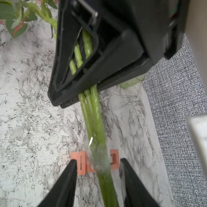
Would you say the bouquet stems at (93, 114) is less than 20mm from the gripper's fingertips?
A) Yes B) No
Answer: B
